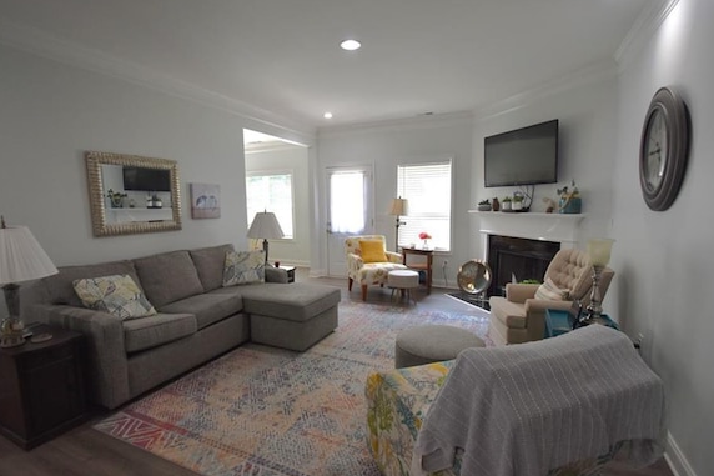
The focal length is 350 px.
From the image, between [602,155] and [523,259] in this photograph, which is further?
[523,259]

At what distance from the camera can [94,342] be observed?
2.24 m

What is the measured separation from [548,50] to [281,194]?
545 centimetres

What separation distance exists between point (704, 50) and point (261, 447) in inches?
123

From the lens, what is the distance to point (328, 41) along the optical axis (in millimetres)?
2865

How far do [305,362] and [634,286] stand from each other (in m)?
2.66

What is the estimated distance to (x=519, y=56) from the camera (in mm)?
3297

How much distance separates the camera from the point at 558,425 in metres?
1.00

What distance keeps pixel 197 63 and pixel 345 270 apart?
13.2 ft

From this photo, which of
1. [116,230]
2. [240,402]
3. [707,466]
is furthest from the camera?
[116,230]

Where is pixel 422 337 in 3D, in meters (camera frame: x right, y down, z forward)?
(0.45, 0.69, 2.44)

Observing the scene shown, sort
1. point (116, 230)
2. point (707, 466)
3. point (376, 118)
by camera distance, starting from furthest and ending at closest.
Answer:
point (376, 118) > point (116, 230) > point (707, 466)

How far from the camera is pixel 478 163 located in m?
5.27

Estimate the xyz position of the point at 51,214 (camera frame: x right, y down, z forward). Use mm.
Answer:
(-2398, -184, 2751)

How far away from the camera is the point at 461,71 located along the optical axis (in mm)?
3633

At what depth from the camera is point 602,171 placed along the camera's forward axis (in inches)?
141

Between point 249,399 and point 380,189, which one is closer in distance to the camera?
point 249,399

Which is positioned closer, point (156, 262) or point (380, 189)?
point (156, 262)

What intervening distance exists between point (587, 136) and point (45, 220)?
4998 millimetres

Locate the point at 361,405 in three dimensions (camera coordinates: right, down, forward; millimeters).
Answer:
(29, 1151, 2409)

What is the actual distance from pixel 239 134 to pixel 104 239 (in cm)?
211

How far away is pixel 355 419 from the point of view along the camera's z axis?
226cm

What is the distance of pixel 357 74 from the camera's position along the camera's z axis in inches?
142
